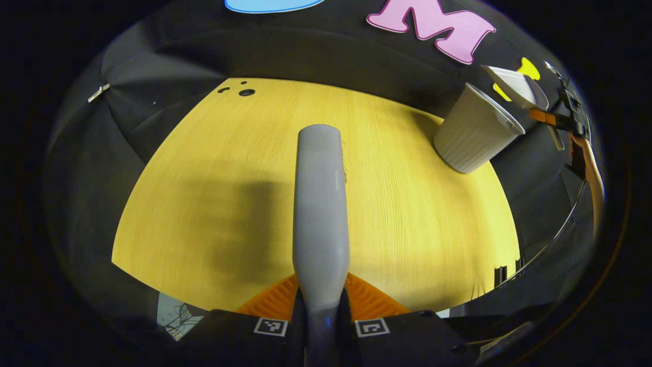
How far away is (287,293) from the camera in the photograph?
99 millimetres

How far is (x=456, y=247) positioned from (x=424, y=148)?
0.903 ft

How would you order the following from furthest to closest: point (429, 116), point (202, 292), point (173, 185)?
point (429, 116) → point (173, 185) → point (202, 292)

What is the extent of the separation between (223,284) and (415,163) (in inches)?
16.66

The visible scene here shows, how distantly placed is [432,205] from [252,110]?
0.437m

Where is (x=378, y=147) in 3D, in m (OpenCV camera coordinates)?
(0.110, -0.085, 0.374)

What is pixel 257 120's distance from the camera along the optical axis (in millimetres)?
354

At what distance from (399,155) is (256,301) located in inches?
14.89

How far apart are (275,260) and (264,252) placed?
0.70 inches

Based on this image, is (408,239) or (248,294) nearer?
(248,294)

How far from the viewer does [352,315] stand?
2.97 inches

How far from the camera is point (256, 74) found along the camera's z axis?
1.512 feet

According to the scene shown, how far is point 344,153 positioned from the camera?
341 mm

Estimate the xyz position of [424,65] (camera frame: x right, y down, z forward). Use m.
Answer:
(0.298, -0.407, 0.397)

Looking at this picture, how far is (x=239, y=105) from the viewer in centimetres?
38.1

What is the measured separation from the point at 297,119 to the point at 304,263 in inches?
13.83

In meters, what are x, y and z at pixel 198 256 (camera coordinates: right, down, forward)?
(-0.174, 0.113, 0.195)

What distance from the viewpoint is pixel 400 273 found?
0.232 m

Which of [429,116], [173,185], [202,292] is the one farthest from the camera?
[429,116]

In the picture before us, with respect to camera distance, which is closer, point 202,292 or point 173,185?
point 202,292

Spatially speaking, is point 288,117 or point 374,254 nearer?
point 374,254

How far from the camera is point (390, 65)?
0.427 metres

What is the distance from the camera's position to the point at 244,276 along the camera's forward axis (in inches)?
7.67
